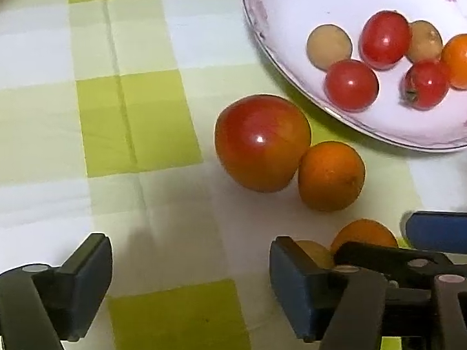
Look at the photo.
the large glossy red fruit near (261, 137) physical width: 4.1 centimetres.
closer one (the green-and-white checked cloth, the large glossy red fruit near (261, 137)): The large glossy red fruit.
